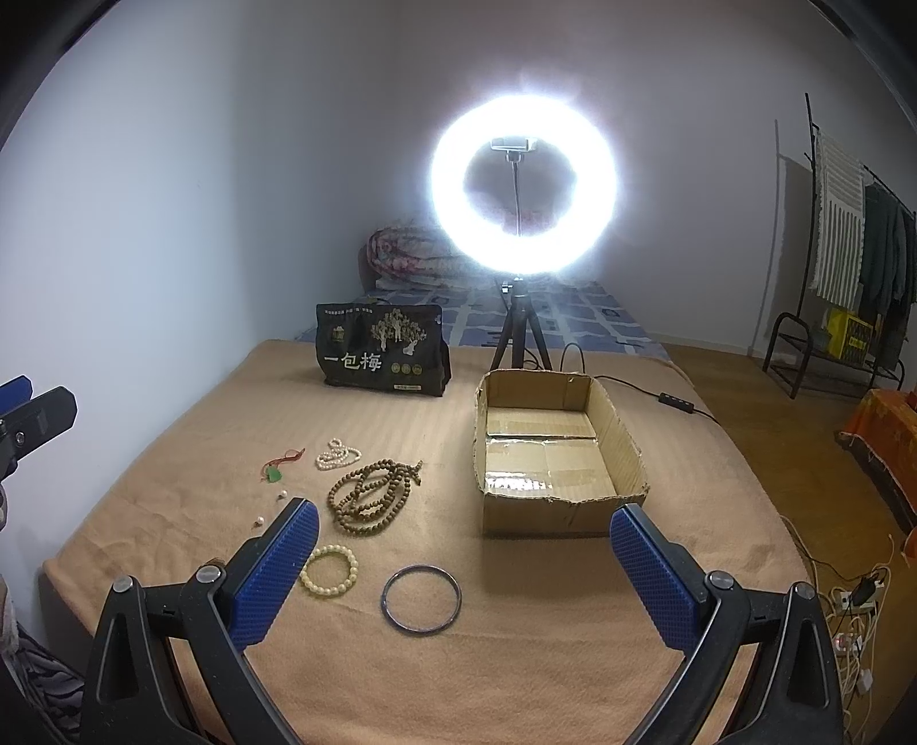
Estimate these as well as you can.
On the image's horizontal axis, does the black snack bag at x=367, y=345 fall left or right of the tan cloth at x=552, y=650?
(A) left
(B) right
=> (A) left
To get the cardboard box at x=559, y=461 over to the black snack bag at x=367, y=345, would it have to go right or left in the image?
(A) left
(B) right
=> (A) left
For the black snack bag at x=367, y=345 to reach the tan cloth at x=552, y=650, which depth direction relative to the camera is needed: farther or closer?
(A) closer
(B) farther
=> (A) closer
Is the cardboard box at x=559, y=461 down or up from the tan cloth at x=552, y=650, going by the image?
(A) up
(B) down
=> (A) up
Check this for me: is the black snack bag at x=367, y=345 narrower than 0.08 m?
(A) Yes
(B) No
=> (B) No
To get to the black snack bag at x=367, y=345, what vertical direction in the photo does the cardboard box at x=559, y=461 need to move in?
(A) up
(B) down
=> (A) up
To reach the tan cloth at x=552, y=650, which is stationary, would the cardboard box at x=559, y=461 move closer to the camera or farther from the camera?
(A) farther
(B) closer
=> (B) closer
